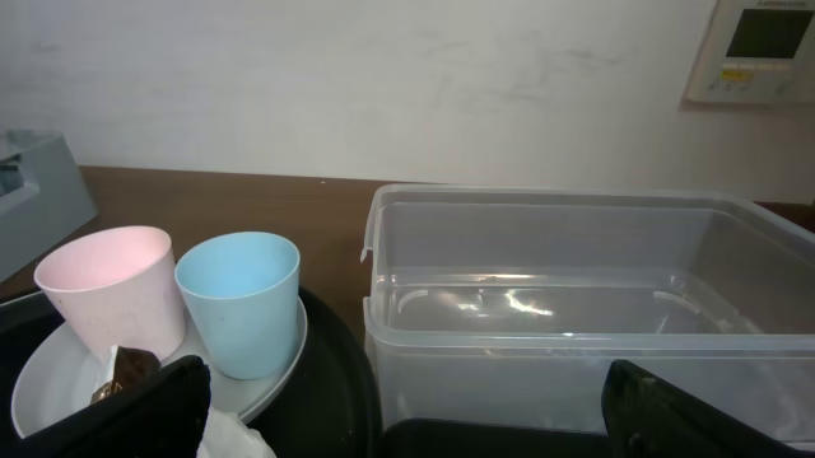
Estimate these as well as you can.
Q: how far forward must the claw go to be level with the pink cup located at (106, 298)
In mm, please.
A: 135 mm
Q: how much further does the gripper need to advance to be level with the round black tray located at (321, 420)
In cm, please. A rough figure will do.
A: 12 cm
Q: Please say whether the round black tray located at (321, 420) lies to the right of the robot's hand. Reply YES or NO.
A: NO
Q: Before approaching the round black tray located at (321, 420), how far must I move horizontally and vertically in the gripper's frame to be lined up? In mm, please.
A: Left 54 mm and down 155 mm
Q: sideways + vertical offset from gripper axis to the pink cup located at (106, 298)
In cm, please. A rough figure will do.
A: Left 18 cm and down 7 cm
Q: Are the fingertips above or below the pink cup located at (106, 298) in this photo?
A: Below
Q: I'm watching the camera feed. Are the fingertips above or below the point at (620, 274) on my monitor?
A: Below
